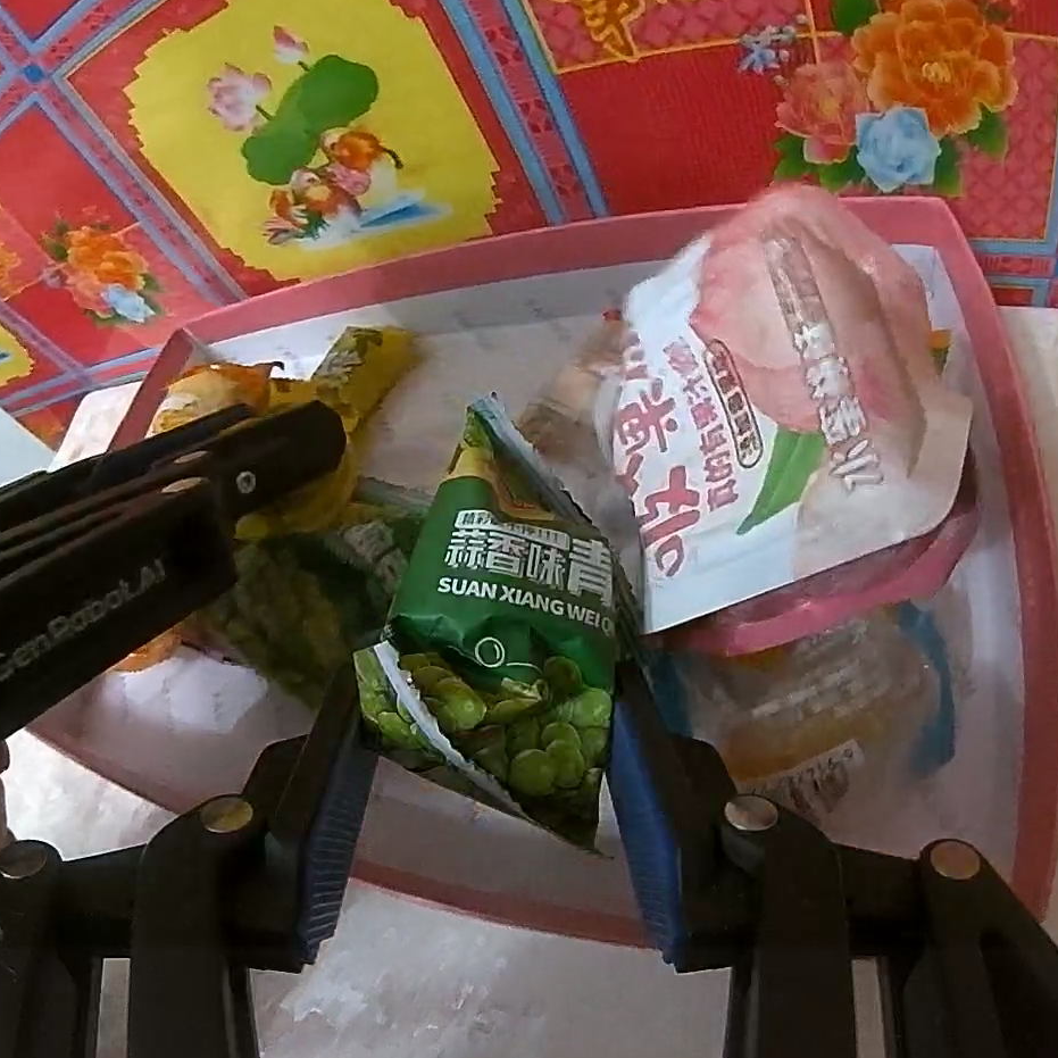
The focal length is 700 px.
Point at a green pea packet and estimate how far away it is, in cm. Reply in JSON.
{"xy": [489, 674], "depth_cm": 10.2}
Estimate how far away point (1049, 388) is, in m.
0.140
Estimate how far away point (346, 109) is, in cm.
17.1
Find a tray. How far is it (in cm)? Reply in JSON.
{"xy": [501, 310], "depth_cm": 22.2}
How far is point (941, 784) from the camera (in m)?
0.109
